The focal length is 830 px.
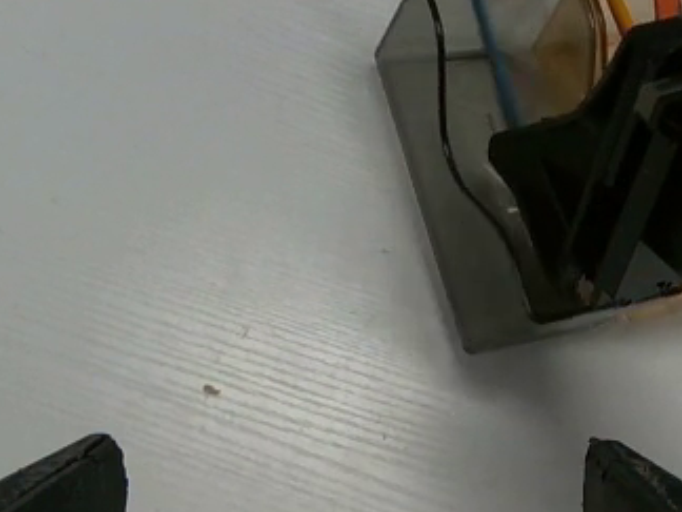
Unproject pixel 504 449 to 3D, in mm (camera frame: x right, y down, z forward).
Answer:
(73, 87, 361)

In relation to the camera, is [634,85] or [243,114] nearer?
[634,85]

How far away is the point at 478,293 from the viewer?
0.380 metres

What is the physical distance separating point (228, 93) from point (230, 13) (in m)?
0.042

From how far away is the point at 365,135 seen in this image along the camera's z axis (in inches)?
15.89

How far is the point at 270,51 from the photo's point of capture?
41.0cm

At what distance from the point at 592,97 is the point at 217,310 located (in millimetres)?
179

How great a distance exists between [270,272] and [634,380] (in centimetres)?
17.9

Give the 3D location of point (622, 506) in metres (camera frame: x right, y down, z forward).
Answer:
(0.042, 0.038, 0.119)

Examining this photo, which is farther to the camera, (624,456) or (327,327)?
(327,327)

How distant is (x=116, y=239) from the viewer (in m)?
0.366

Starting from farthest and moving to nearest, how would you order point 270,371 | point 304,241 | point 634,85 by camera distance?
1. point 304,241
2. point 270,371
3. point 634,85

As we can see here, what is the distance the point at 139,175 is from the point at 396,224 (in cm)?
11.7

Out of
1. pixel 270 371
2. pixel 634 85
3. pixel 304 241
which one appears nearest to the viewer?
pixel 634 85

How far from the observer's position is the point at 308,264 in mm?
376

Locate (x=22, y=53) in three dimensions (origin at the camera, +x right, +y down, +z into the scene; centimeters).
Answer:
(-14.2, -8.9, 38.8)

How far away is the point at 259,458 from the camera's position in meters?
0.343

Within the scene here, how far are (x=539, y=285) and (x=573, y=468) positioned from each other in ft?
0.323

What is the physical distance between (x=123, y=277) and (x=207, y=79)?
4.07 inches

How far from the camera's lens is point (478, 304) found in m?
0.379

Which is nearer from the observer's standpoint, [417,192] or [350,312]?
[350,312]

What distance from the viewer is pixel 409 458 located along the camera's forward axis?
13.91 inches

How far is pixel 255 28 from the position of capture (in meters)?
0.413
